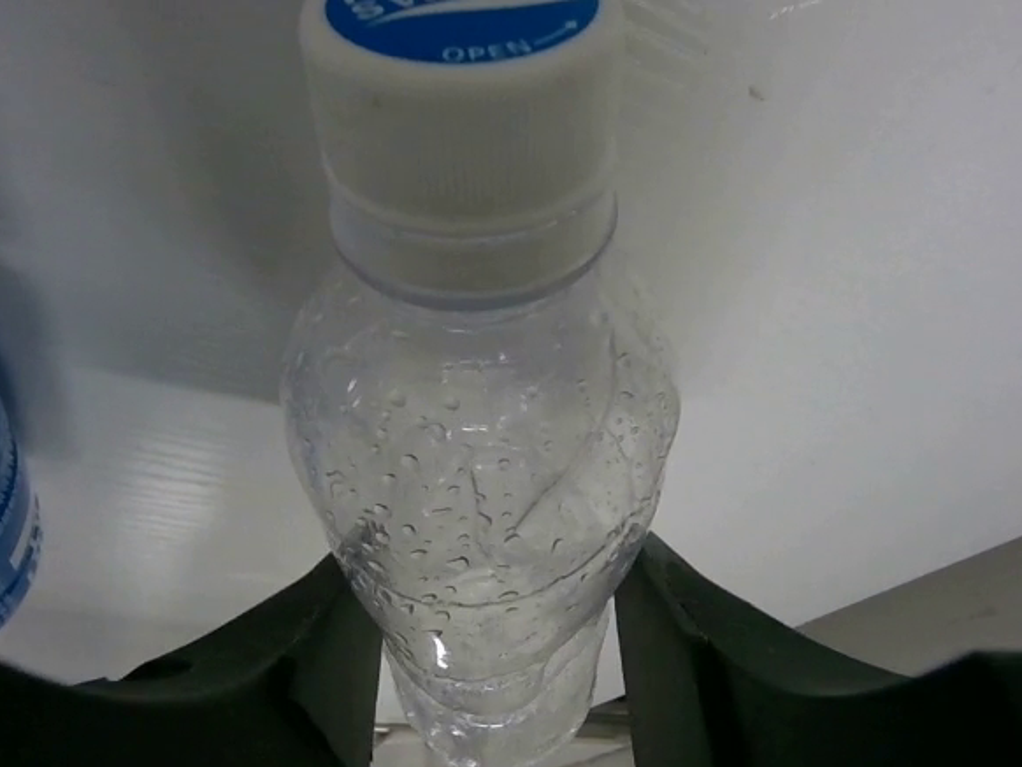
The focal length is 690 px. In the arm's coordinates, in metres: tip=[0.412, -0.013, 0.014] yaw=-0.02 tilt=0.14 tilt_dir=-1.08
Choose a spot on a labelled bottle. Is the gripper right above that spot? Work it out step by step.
Labelled bottle: at (480, 399)
Going straight down, the gripper lands at: (502, 530)
Error right in the image ≈ -0.003 m
Error up in the image ≈ 0.060 m
Image right, in the arm's axes = (cos(yaw), sin(yaw)) = (cos(-0.02), sin(-0.02)) = (1.000, -0.020)
Image up, in the arm's axes = (-sin(yaw), cos(yaw)) = (0.020, 1.000)
Move = error right × image right + error up × image up = -0.003 × (1.000, -0.020) + 0.060 × (0.020, 1.000) = (-0.002, 0.060) m
Target = tip + move = (0.412, -0.013) + (-0.002, 0.060) = (0.410, 0.047) m
Distance to move = √((-0.002)² + 0.060²) = 0.060 m
Lined up (within 0.02 m)? 0.060 ≥ 0.02, so no
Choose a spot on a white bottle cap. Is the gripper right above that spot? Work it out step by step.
White bottle cap: at (464, 113)
Going straight down, the gripper lands at: (502, 530)
Error right in the image ≈ -0.003 m
Error up in the image ≈ 0.094 m
Image right, in the arm's axes = (cos(yaw), sin(yaw)) = (cos(-0.02), sin(-0.02)) = (1.000, -0.020)
Image up, in the arm's axes = (-sin(yaw), cos(yaw)) = (0.020, 1.000)
Move = error right × image right + error up × image up = -0.003 × (1.000, -0.020) + 0.094 × (0.020, 1.000) = (-0.001, 0.094) m
Target = tip + move = (0.412, -0.013) + (-0.001, 0.094) = (0.411, 0.081) m
Distance to move = √((-0.001)² + 0.094²) = 0.094 m
Lined up (within 0.02 m)? 0.094 ≥ 0.02, so no
